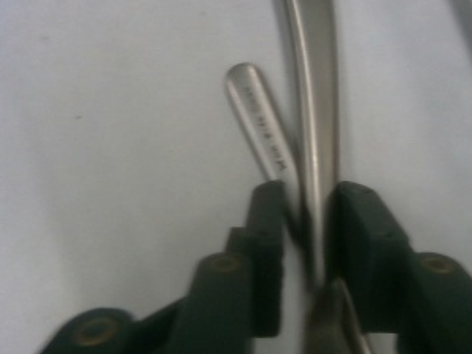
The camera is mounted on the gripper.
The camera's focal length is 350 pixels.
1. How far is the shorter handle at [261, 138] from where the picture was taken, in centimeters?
The depth is 11.2 centimeters.
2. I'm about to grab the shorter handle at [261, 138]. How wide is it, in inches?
0.5 inches
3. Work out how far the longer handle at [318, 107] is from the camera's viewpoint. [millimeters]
Somewhere near 94 millimeters.
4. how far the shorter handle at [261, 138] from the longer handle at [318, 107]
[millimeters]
It's about 25 millimeters.
